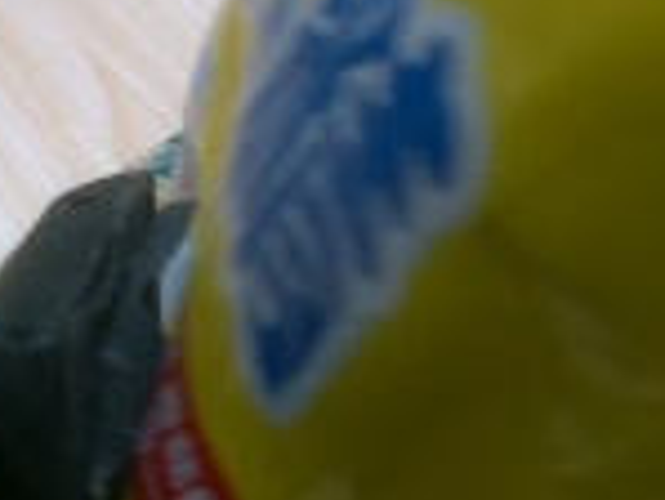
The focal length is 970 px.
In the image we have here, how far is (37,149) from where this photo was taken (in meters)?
0.235

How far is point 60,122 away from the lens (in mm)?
245

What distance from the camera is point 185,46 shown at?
28.6cm

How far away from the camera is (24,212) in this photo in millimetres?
220

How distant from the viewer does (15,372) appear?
7.1cm

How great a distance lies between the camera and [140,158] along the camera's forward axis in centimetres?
24.2

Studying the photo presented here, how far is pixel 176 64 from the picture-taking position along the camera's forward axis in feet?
0.915
